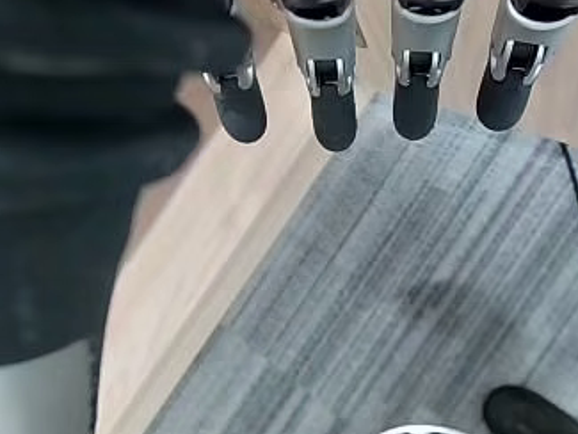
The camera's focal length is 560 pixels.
**Question:** Does point (57, 408) appear closer to the camera than point (532, 297) in this picture? (yes/no)
**Answer:** yes

**Question:** How much extra depth does point (409, 98) have over point (116, 159)?
**Answer:** 101mm

**Question:** Find the depth of point (502, 80).
**Answer:** 150mm

